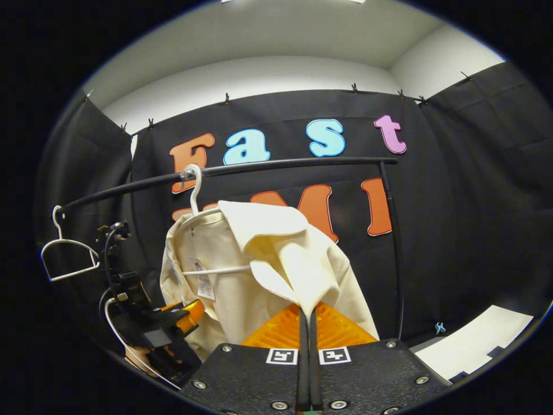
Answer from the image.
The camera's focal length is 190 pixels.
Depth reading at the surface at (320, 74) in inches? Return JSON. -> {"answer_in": 39.5}
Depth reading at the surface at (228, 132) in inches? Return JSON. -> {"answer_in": 37.0}
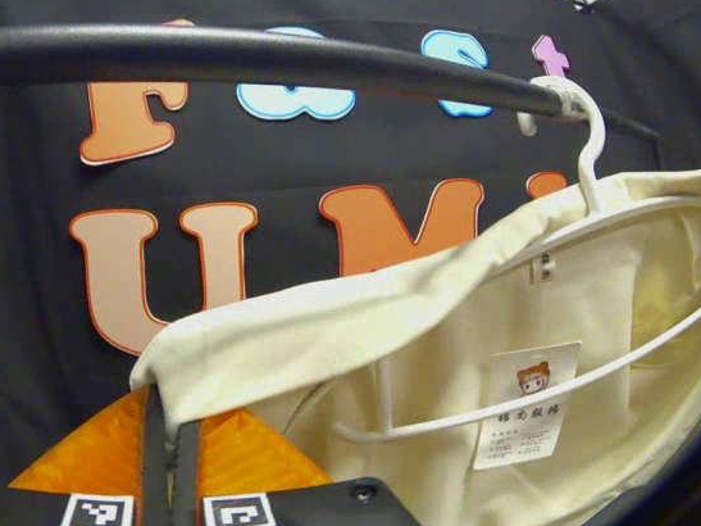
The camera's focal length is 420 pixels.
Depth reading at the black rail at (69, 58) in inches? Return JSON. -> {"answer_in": 3.4}
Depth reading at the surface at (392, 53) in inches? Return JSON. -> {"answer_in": 6.2}
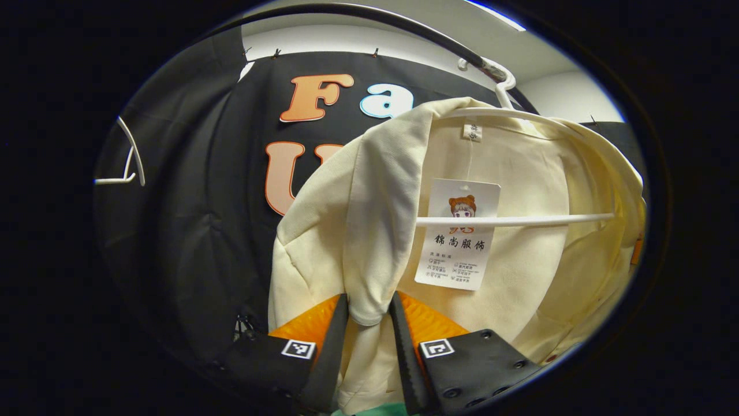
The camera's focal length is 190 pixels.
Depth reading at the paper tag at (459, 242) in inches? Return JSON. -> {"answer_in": 5.0}
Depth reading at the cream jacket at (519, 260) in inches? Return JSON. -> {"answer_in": 4.2}
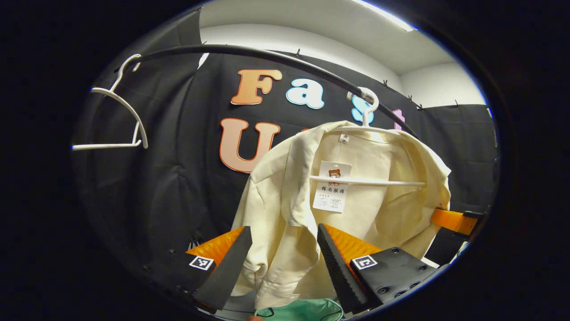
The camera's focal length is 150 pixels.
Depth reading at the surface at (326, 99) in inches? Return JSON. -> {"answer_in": 31.8}
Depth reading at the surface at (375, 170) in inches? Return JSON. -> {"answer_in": 8.3}
